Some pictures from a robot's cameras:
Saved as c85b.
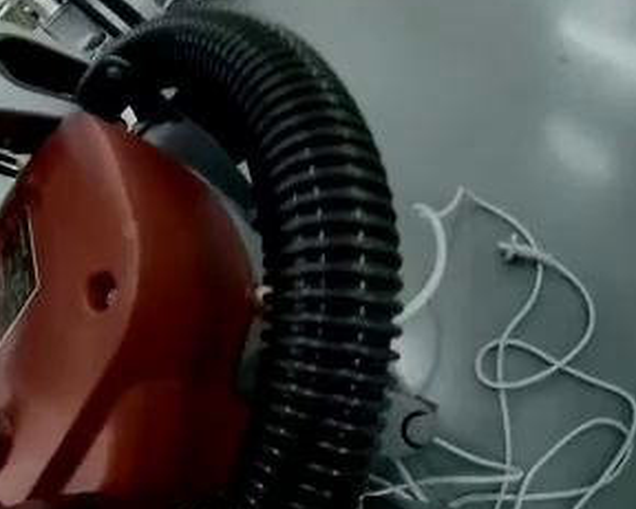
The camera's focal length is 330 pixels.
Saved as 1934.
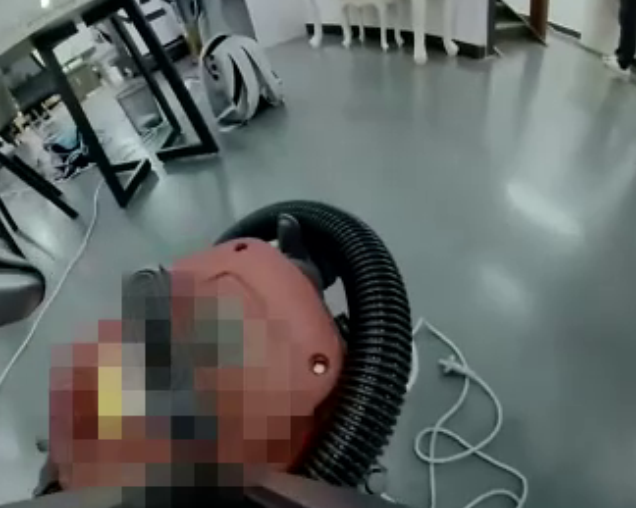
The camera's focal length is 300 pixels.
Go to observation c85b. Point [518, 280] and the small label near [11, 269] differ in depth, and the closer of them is the small label near [11, 269].
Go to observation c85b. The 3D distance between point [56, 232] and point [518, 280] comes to 54.5 cm.
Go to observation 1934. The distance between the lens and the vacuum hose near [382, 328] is 19.1 cm.
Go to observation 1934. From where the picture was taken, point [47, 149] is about 155.7 cm away.
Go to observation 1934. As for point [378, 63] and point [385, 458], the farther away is point [378, 63].
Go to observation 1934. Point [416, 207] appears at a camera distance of 95.0 cm.
